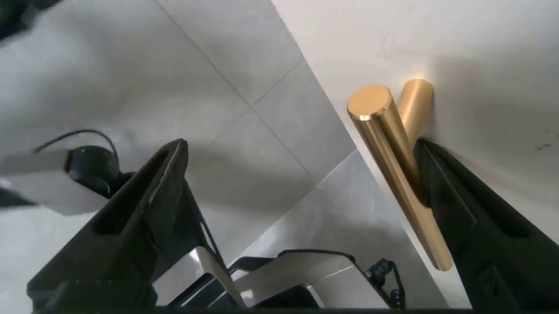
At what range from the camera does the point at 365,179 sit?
93.3 centimetres
